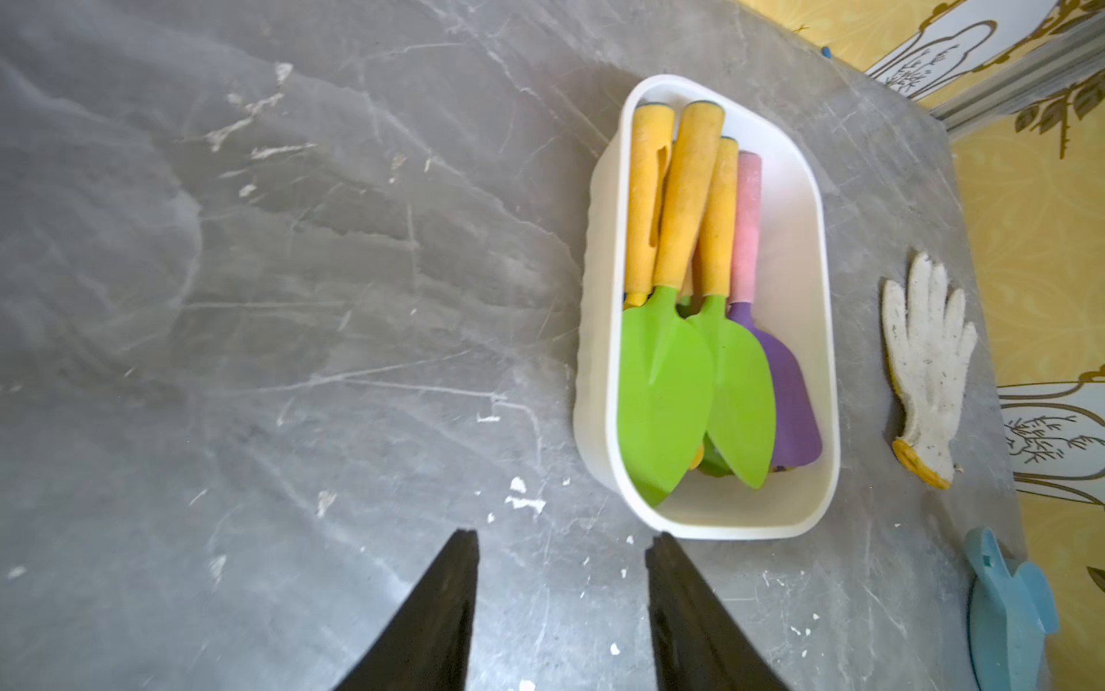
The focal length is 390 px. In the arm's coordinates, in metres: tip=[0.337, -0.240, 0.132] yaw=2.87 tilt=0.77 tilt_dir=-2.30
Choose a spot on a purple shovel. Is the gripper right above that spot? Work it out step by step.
Purple shovel: at (796, 423)
Going straight down, the gripper lands at: (461, 482)
Error right in the image: about 0.194 m
Error up in the image: about 0.028 m
Image right, in the arm's axes = (cos(yaw), sin(yaw)) = (cos(2.87), sin(2.87)) = (-0.963, 0.268)
Image up, in the arm's axes = (-sin(yaw), cos(yaw)) = (-0.268, -0.963)
Move = error right * image right + error up * image up = 0.194 * (-0.963, 0.268) + 0.028 * (-0.268, -0.963) = (-0.194, 0.025) m
Target = tip + move = (0.337, -0.240) + (-0.194, 0.025) = (0.143, -0.215) m
Length of the move = sqrt((-0.194)^2 + 0.025^2) = 0.196 m
Lined up (within 0.02 m)? 0.196 >= 0.02, so no
